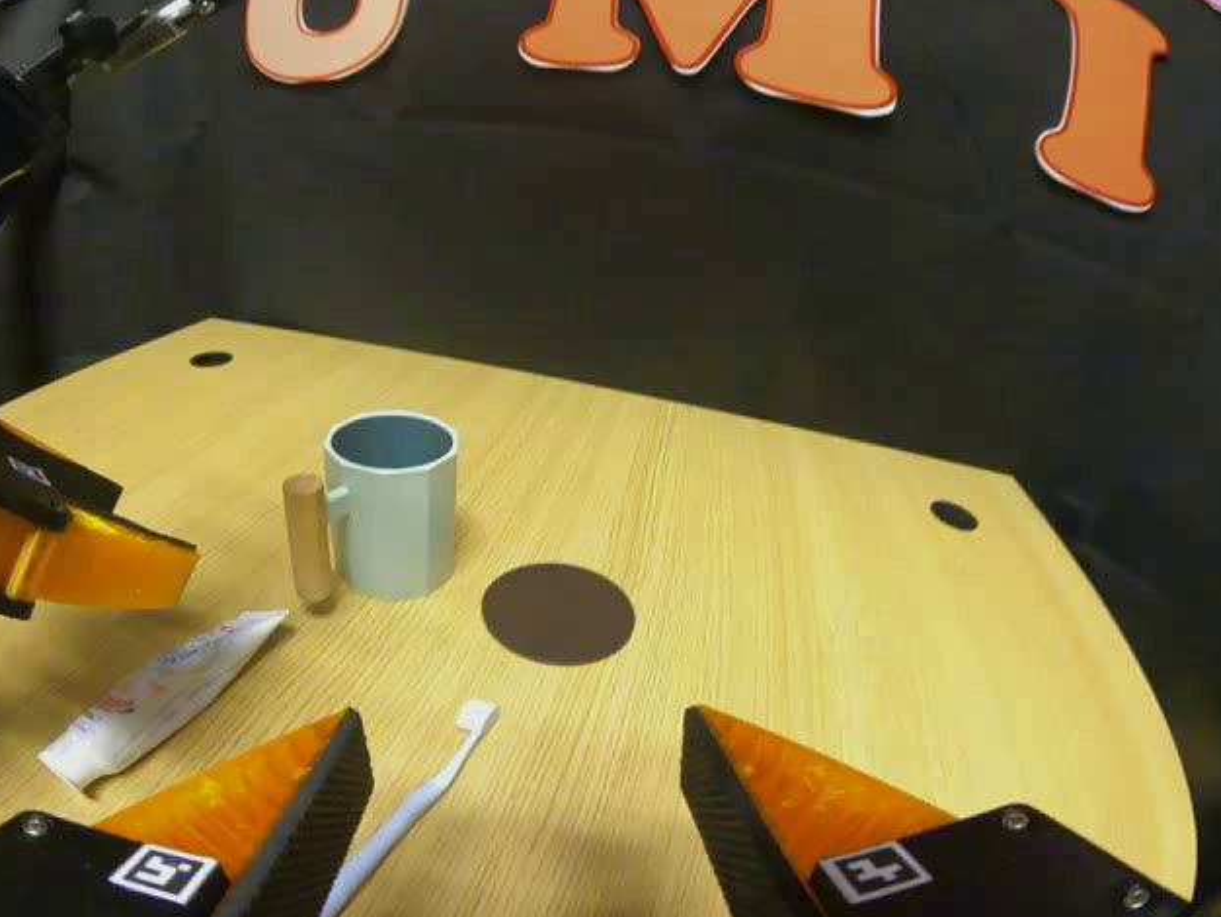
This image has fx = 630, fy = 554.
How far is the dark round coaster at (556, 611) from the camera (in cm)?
37.3
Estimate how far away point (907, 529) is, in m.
0.467
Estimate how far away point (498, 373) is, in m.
0.745
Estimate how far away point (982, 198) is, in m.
0.435
